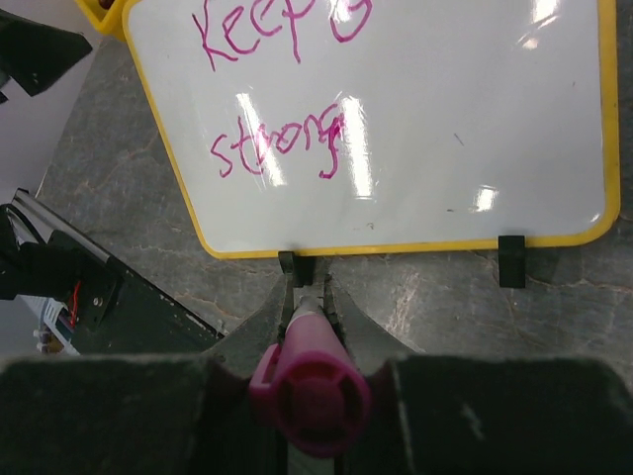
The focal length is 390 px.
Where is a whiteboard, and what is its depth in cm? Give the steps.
Location: (328, 126)
Edge pixels: (160, 129), (616, 129)
Apparent span = 616 − 160 = 456 px
Real span ≈ 30.2 cm
Distance = focal length × real span ÷ apparent span = 390 × 30.2 ÷ 456 = 25.8 cm
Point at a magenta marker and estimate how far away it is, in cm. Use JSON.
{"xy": [309, 391], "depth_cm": 6.3}
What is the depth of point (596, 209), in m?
0.186
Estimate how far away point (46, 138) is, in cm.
68.9
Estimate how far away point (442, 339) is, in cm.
24.8
